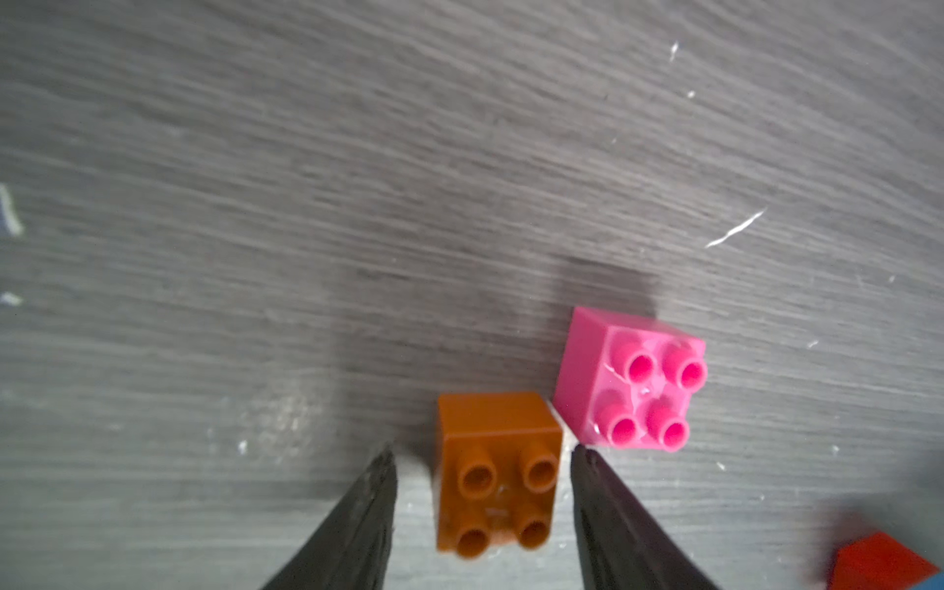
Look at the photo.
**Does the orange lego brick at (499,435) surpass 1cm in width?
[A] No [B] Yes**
B

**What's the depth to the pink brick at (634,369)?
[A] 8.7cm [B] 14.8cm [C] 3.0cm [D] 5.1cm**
A

